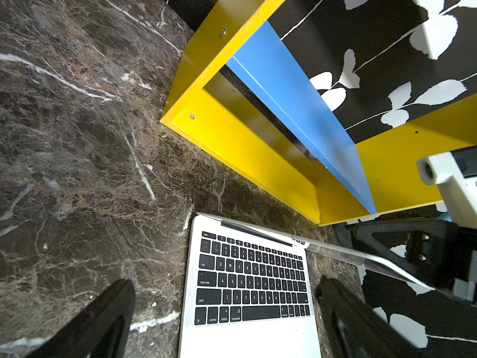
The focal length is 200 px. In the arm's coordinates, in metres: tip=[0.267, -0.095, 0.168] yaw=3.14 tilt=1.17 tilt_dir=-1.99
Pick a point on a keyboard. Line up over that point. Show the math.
Keyboard: pixel (252, 285)
Where the gripper would land: (113, 294)
Error right in the image ≈ 0.196 m
Error up in the image ≈ 0.014 m
Image right, in the arm's axes = (cos(yaw), sin(yaw)) = (cos(3.14), sin(3.14)) = (-1.000, 0.002)
Image up, in the arm's axes = (-sin(yaw), cos(yaw)) = (-0.002, -1.000)
Move = error right * image right + error up * image up = 0.196 * (-1.000, 0.002) + 0.014 * (-0.002, -1.000) = (-0.196, -0.014) m
Target = tip + move = (0.267, -0.095) + (-0.196, -0.014) = (0.071, -0.109) m
Distance to move = sqrt((-0.196)^2 + (-0.014)^2) = 0.196 m
Lined up to begin with (within 0.02 m)? 0.196 >= 0.02, so no
